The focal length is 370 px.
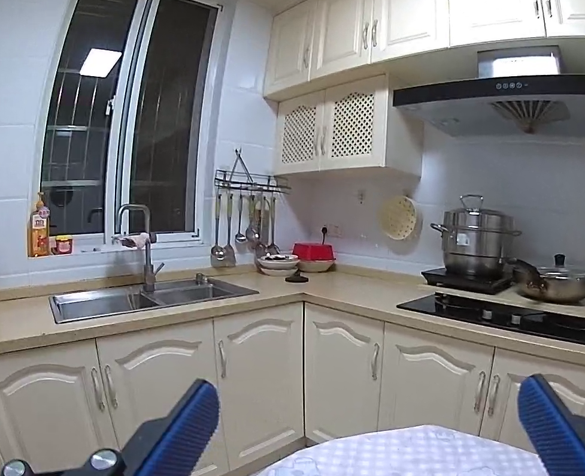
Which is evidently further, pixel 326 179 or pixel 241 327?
pixel 326 179

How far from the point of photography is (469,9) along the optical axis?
1075 mm

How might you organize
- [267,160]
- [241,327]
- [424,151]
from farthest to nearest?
[267,160] > [424,151] > [241,327]

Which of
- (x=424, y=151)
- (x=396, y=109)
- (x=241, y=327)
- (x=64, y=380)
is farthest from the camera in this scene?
(x=424, y=151)

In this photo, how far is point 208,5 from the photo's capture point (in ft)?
5.747

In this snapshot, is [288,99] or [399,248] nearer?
[399,248]

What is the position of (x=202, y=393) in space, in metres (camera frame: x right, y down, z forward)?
(-0.030, 0.047, 0.106)

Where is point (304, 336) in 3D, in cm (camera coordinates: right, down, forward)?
(4.5, 41.4, 152.2)

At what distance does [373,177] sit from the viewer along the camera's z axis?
6.151 feet

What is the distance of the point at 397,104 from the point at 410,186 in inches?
23.39

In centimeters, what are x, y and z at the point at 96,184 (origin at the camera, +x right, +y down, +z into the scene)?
(-94.2, -26.9, 156.3)

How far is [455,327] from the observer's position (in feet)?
3.348

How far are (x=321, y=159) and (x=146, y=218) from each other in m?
0.879

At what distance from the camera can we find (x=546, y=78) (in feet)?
2.772

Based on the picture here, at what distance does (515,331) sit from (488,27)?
1060 millimetres

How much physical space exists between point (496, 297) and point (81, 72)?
6.559 ft

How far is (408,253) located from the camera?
5.830 ft

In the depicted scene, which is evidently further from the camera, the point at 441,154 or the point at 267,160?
the point at 267,160

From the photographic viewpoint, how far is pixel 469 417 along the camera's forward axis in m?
0.965

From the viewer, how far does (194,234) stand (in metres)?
1.876

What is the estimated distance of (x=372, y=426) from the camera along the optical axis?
1.258 m

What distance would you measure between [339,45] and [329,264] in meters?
1.168

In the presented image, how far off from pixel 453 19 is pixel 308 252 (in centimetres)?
137.9
